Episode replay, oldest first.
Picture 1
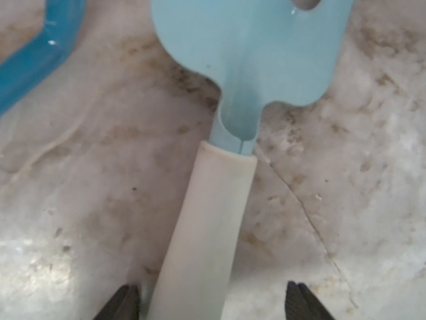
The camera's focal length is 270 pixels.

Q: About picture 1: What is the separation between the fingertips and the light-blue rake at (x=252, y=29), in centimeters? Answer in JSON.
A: {"value_cm": 8.5}
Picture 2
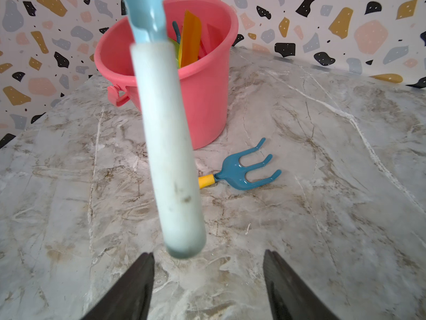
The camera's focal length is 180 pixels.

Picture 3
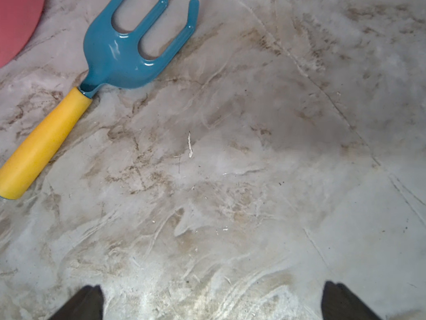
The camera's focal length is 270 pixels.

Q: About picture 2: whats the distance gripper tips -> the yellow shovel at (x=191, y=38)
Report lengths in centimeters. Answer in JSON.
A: {"value_cm": 30.2}
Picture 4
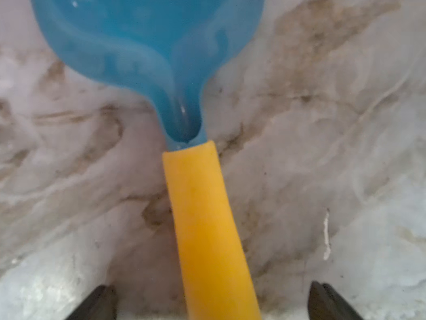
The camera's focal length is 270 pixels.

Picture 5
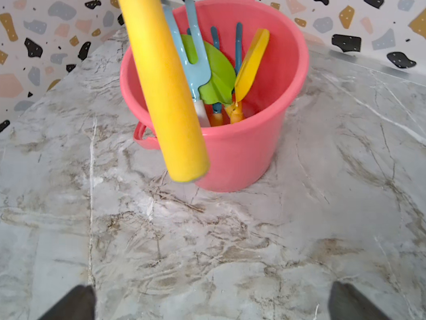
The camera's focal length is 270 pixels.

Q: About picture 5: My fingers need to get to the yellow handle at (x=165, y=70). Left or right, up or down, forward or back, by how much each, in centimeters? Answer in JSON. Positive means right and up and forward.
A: {"right_cm": -2.5, "up_cm": 5.8, "forward_cm": 7.1}
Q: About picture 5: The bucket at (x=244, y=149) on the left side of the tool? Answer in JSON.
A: {"value": false}
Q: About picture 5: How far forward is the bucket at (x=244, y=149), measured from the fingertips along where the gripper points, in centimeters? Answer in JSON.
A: {"value_cm": 19.9}
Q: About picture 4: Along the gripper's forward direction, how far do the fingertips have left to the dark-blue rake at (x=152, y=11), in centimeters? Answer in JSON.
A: {"value_cm": 3.4}
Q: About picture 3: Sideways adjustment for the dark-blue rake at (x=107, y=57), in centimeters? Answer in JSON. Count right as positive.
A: {"right_cm": -8.9}
